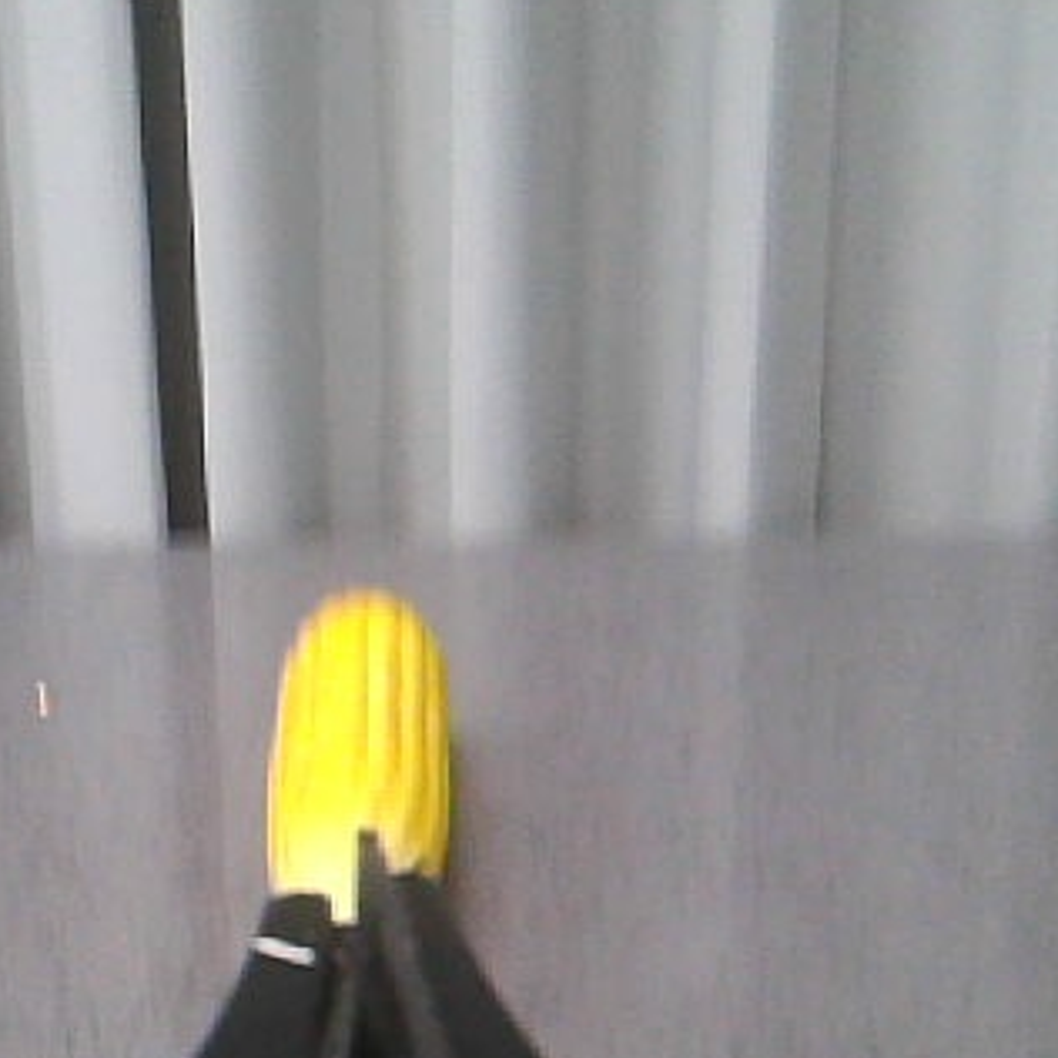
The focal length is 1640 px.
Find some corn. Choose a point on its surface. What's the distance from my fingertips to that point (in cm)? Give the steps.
Where the fingertips would meet: pixel (373, 1012), depth ~ 11.7 cm
Corn: pixel (366, 744), depth ~ 40.9 cm
Ahead = object depth - fingertip depth = 40.9 - 11.7 = 29.2 cm
Right of the fingertips ~ 0.6 cm
Down from the fingertips ~ 1.4 cm
Distance = sqrt(ahead**2 + right**2 + down**2) = sqrt(29.2**2 + 0.6**2 + 1.4**2) = 29.2 cm
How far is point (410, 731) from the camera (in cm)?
42.4
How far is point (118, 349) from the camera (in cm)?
74.8
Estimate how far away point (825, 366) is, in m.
0.739
